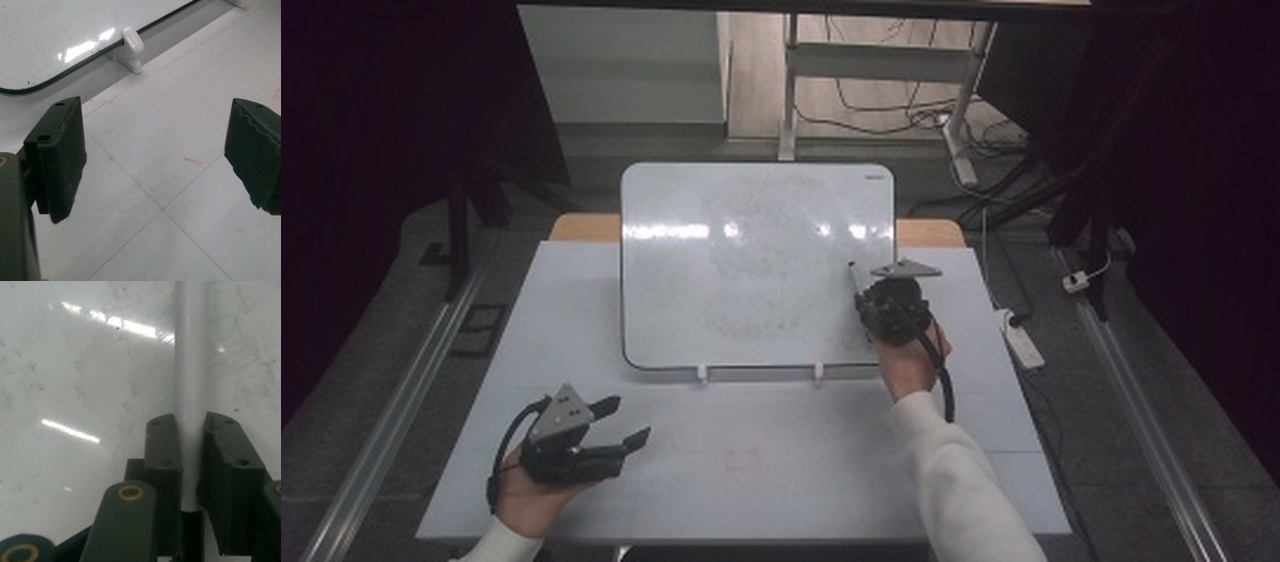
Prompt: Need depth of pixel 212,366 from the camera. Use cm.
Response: 10.2 cm

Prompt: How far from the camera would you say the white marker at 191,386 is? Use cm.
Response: 8.5 cm

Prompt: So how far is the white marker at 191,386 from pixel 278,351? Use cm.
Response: 3.5 cm

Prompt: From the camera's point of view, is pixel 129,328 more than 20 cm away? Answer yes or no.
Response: no

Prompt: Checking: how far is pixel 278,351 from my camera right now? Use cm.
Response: 9.9 cm

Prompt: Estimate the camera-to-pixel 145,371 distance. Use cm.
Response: 11.2 cm

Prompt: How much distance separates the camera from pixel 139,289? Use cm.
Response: 11.1 cm

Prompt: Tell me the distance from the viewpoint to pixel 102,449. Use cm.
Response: 11.9 cm

